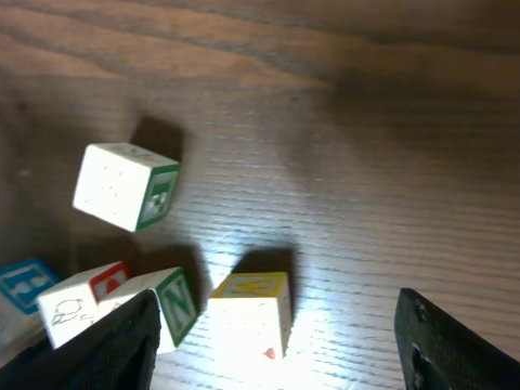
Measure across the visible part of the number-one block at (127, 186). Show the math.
Real size ≈ 4.0 cm
Edges: (80, 171), (170, 201)
Size in the image = √((170 − 80)² + (201 − 171)²) = 95 px
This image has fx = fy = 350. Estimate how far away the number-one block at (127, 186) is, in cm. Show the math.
Depth = focal length × real size / size in the image = 350 × 4.0 / 95 = 14.7 cm
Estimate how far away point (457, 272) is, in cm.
15.6
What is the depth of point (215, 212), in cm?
17.3
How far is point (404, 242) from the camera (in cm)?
15.8
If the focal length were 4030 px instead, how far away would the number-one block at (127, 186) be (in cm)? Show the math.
Depth = focal length × real size / size in the image = 4030 × 4.0 / 95 = 169.7 cm
